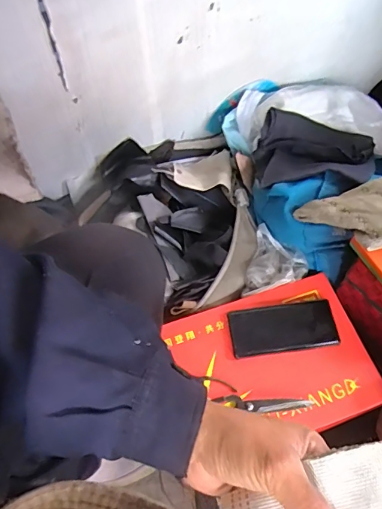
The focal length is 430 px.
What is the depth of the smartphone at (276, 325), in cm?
67.6
